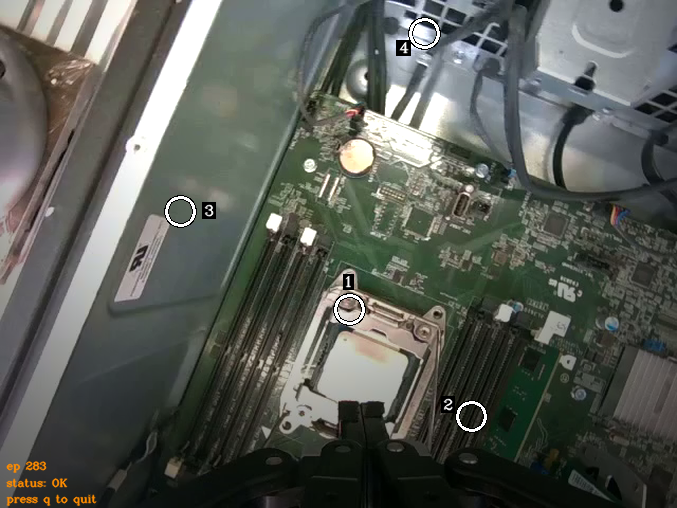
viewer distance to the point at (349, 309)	23.8 centimeters
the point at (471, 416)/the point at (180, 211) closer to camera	the point at (180, 211)
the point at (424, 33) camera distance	26.1 centimeters
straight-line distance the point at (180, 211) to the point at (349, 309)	11.8 centimeters
